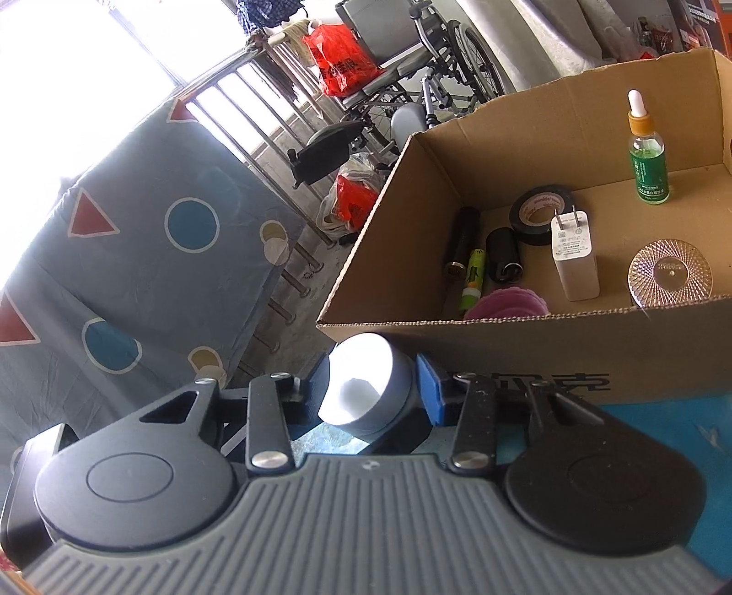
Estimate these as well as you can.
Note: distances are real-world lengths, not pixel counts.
Prompt: Say how far point (155, 151) is from point (394, 136). No need to be exact. Tell me briefly.
Response: About 896mm, straight-line.

Prompt: Quick check: how far is point (362, 240) from point (478, 494)? No need to be exact. Tell me briefly.
Response: It comes to 204mm.

Prompt: whether point (362, 240) is farther from the viewer than point (514, 497)
Response: Yes

Prompt: How far is point (486, 452) located from point (514, 497)? No need to be exact. Tell me briefly.
Response: Approximately 13mm.

Prompt: Would you say point (478, 494) is behind point (147, 166), depth-wise, from the camera's view?
Response: No

